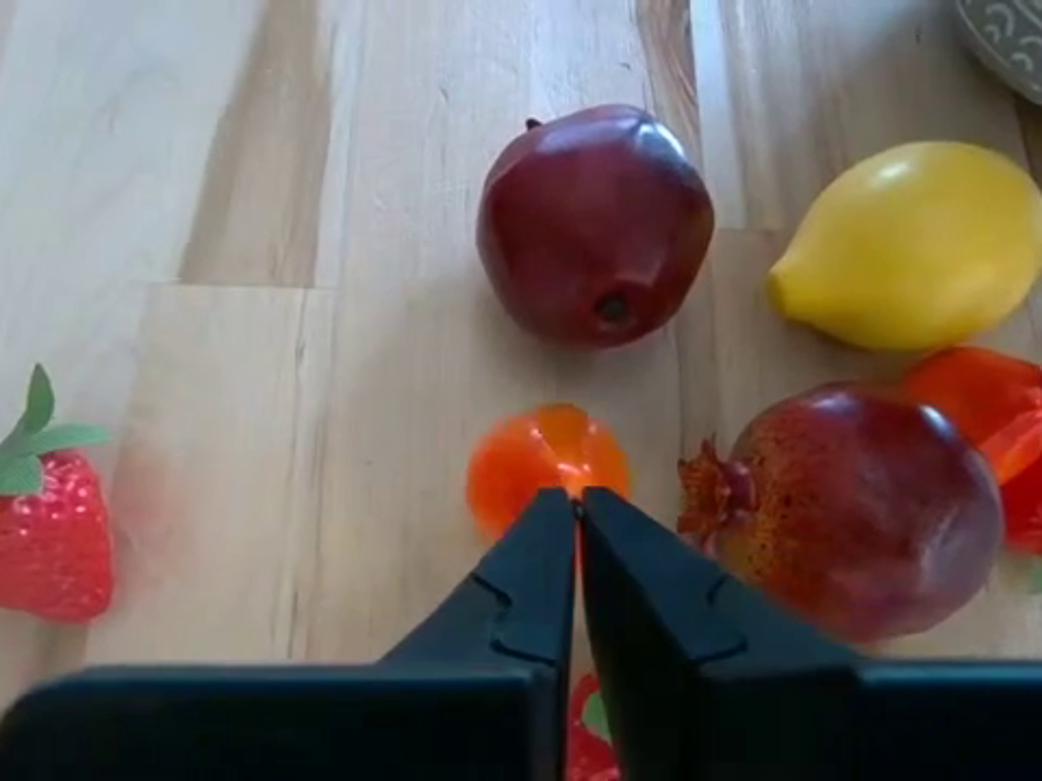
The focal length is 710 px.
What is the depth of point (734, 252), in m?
0.169
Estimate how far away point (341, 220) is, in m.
0.164
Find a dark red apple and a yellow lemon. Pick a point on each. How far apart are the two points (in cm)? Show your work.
Dark red apple: at (593, 237), depth: about 12.5 cm
Yellow lemon: at (906, 270), depth: about 13.1 cm
Gap across the image: about 5.9 cm
Depth gap = 13.1 - 12.5 = 0.6 cm
Straight-line distance = sqrt(gap across the image^2 + depth gap^2) = sqrt(5.9^2 + 0.6^2) = 5.9 cm
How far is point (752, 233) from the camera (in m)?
0.170
